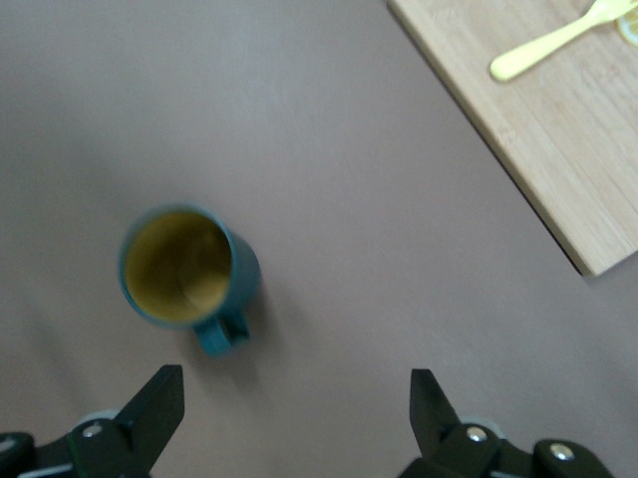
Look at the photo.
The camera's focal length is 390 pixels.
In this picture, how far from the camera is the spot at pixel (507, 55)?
35.5 cm.
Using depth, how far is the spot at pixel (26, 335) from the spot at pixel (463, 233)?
41.0 cm.
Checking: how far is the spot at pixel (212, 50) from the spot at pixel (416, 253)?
28.5 cm.
